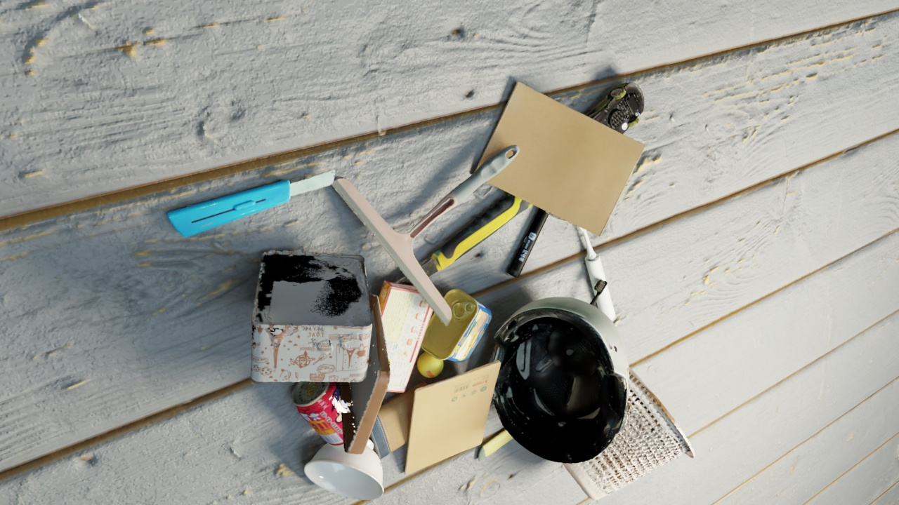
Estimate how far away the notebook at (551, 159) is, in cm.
93.8
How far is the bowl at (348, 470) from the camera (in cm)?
93.3
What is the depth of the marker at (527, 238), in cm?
102.2
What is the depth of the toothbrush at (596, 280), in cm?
111.6
